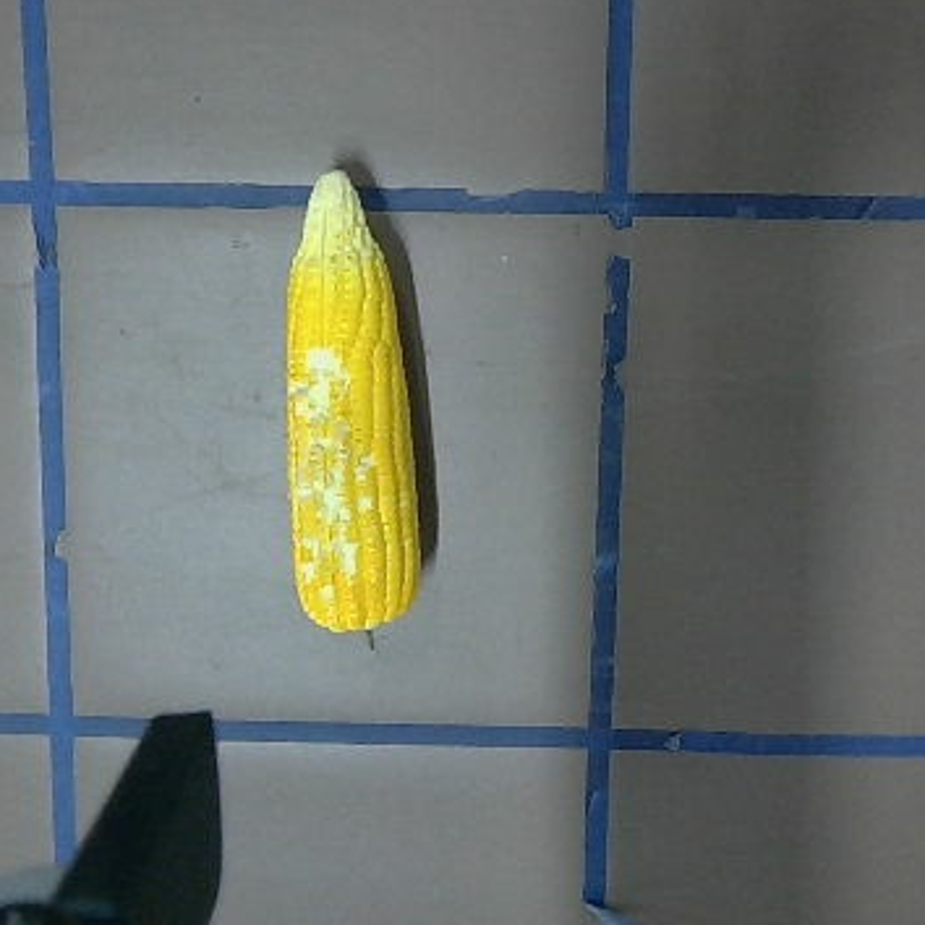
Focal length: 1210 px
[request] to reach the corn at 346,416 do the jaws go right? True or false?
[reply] false
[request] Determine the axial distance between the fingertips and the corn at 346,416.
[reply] I'd say 31.1cm.
